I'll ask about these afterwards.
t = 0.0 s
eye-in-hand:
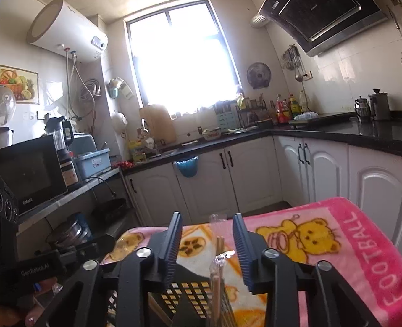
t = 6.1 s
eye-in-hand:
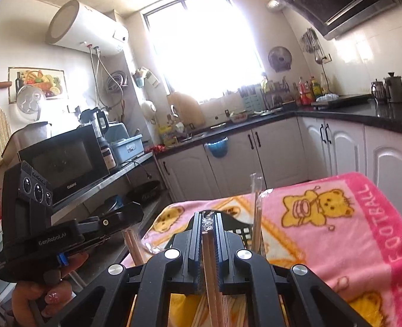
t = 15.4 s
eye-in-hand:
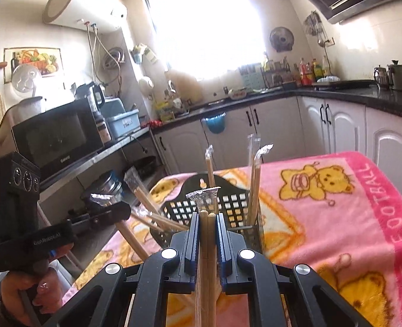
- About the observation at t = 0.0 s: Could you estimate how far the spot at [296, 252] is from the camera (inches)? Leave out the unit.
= 13
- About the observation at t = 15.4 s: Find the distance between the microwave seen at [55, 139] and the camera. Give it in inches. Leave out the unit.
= 22
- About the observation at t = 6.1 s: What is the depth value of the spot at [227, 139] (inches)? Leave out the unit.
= 54
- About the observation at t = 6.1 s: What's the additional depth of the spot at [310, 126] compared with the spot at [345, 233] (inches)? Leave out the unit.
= 34
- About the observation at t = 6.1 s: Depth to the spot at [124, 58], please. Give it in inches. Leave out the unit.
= 63
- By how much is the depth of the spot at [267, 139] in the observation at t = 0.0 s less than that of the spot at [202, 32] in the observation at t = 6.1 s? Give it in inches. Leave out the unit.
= 18
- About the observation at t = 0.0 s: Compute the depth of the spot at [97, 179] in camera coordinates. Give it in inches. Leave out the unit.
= 40
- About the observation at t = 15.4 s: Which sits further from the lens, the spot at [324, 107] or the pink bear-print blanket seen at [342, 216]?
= spot at [324, 107]
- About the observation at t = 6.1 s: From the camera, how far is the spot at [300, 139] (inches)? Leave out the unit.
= 54
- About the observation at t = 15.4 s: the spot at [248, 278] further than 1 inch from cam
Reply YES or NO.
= YES.
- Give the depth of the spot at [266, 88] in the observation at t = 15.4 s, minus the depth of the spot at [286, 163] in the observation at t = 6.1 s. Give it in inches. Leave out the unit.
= 11
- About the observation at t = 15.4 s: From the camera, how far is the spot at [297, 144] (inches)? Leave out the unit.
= 55
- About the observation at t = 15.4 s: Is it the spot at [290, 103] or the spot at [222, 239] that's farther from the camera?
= spot at [290, 103]
